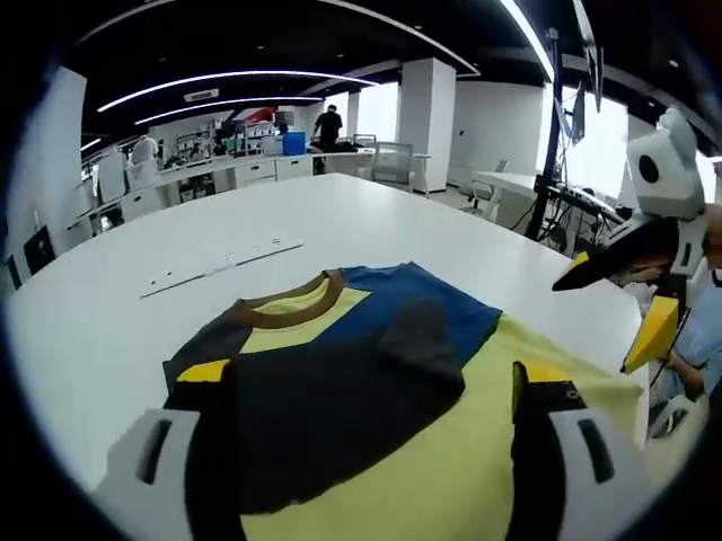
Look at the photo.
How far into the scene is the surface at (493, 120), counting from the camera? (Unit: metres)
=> 3.8
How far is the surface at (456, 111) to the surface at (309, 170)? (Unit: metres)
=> 4.1
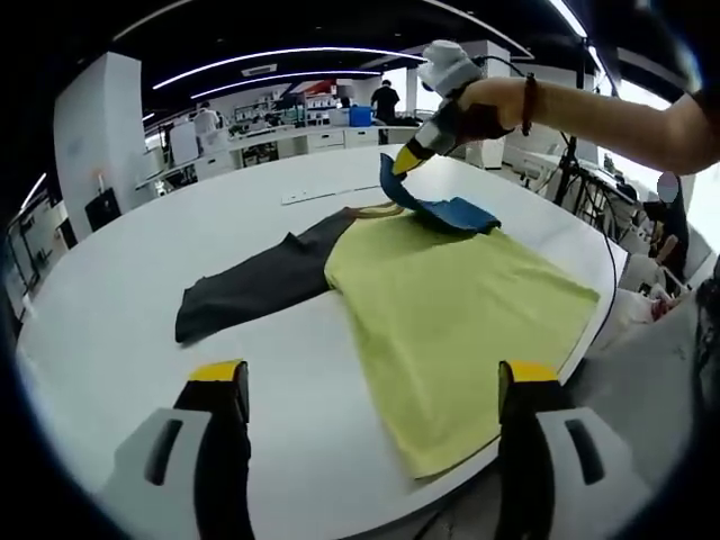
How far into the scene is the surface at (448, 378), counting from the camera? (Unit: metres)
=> 0.2
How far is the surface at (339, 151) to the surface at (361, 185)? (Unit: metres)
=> 0.5
